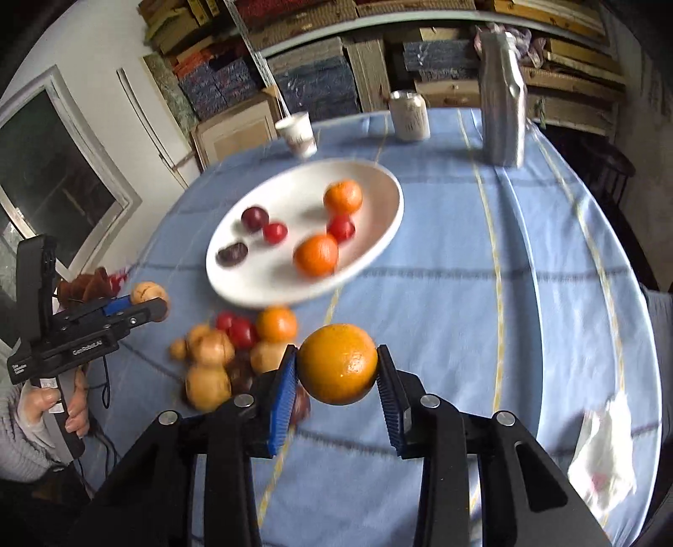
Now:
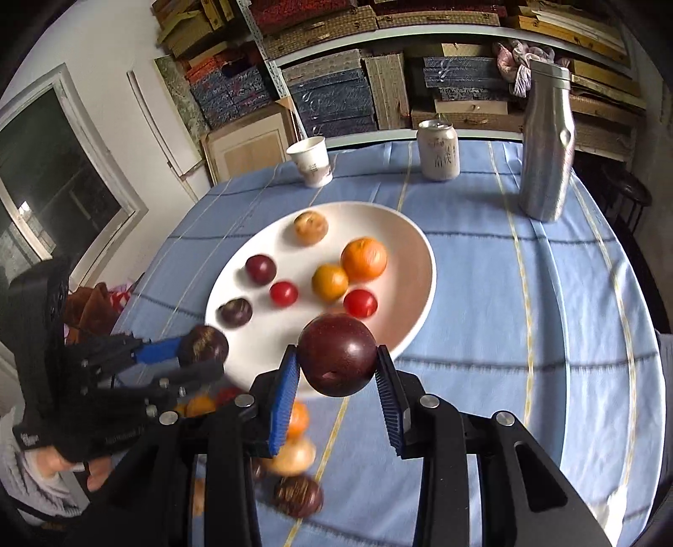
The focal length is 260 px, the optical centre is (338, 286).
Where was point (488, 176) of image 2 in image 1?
[456, 136]
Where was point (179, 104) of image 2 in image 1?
[168, 98]
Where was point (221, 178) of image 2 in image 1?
[212, 164]
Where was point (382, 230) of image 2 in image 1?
[359, 176]
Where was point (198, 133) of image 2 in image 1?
[187, 125]
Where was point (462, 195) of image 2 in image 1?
[432, 151]
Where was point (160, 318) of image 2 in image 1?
[161, 278]
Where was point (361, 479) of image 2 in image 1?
hidden
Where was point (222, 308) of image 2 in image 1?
[220, 252]
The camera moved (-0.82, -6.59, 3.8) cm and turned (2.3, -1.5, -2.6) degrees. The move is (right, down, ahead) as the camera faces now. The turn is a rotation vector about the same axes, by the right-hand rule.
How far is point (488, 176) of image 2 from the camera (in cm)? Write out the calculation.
In image 1: (456, 136)
Lens distortion: too large to triangulate
Estimated depth ≈ 34.7 cm
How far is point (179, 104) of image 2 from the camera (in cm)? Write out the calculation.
In image 1: (168, 98)
Lens distortion: too large to triangulate
Estimated depth ≈ 105.1 cm
